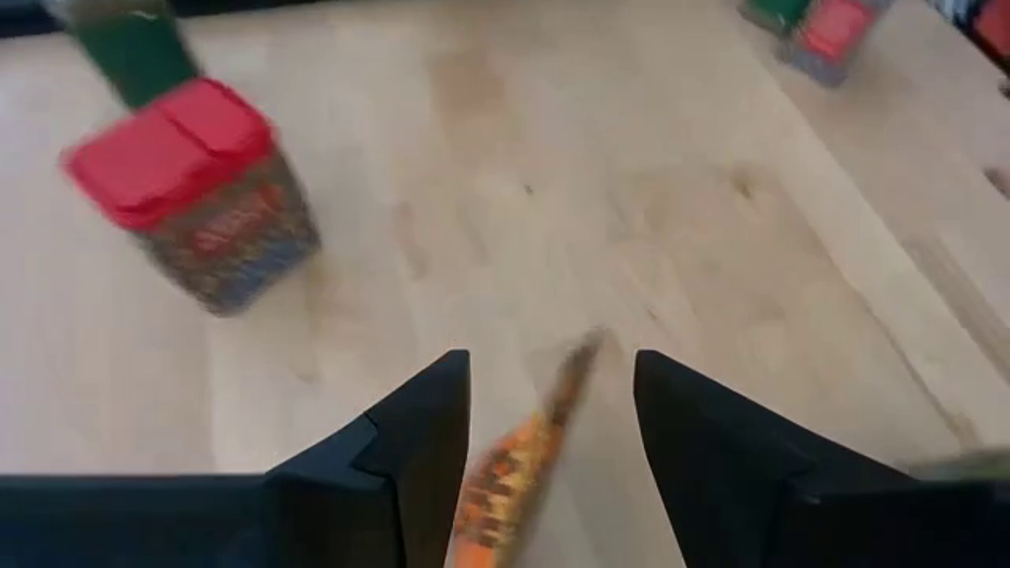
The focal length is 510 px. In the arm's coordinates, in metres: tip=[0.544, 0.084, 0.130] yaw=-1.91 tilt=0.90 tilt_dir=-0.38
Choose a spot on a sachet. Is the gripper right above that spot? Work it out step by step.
Sachet: pixel (513, 464)
Where the gripper would land: (520, 487)
Offset right in the picture ≈ -0.003 m
Offset up in the picture ≈ 0.009 m
Picture right, in the arm's axes = (cos(yaw), sin(yaw)) = (cos(-1.91), sin(-1.91)) = (-0.333, -0.943)
Picture up, in the arm's axes = (-sin(yaw), cos(yaw)) = (0.943, -0.333)
Move = offset right × picture right + offset up × picture up = -0.003 × (-0.333, -0.943) + 0.009 × (0.943, -0.333) = (0.009, 0.000) m
Target = tip + move = (0.544, 0.084) + (0.009, 0.000) = (0.553, 0.084) m
Length of the move = √(0.009² + 0.000²) = 0.009 m
Lined up (within 0.02 m)? 0.009 < 0.02, so yes
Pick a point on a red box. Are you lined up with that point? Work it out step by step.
Red box: pixel (199, 199)
Where the gripper would land: (520, 487)
Offset right in the picture ≈ -0.123 m
Offset up in the picture ≈ 0.085 m
Picture right, in the arm's axes = (cos(yaw), sin(yaw)) = (cos(-1.91), sin(-1.91)) = (-0.333, -0.943)
Picture up, in the arm's axes = (-sin(yaw), cos(yaw)) = (0.943, -0.333)
Move = offset right × picture right + offset up × picture up = -0.123 × (-0.333, -0.943) + 0.085 × (0.943, -0.333) = (0.121, 0.088) m
Target = tip + move = (0.544, 0.084) + (0.121, 0.088) = (0.665, 0.172) m
Length of the move = √(0.121² + 0.088²) = 0.150 m
Lined up (within 0.02 m)? 0.150 ≥ 0.02, so no
